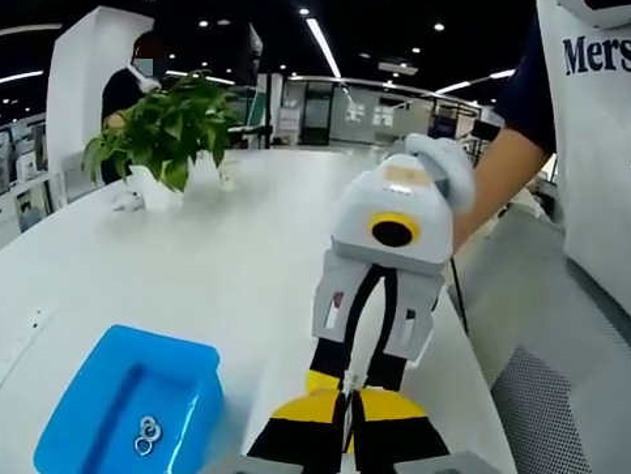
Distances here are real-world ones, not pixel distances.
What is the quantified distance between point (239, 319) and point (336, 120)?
593.1 centimetres

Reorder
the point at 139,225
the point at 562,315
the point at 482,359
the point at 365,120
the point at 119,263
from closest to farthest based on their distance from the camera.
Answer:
the point at 562,315, the point at 482,359, the point at 119,263, the point at 139,225, the point at 365,120

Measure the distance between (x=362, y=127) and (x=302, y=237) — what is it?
5646mm

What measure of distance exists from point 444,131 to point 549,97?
19.623 feet

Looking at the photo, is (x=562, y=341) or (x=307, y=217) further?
(x=307, y=217)

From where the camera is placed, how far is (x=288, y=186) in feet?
2.799

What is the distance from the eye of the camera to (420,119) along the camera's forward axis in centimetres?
526.1

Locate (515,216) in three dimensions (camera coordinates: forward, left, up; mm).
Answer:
(303, -270, 36)

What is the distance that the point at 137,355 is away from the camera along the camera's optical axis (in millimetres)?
211

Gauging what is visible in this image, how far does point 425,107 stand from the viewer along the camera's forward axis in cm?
514.4

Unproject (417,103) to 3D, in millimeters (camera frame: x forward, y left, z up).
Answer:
(5152, -2094, 2939)

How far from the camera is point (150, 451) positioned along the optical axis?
138 mm

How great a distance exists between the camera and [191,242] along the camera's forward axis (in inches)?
18.69

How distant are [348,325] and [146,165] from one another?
1.753ft

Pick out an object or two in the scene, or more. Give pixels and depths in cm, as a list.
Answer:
- potted plant (163, 128): 47.4 cm

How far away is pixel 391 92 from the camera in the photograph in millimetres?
5214

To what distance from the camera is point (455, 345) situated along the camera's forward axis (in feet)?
0.876

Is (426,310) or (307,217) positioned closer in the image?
(426,310)
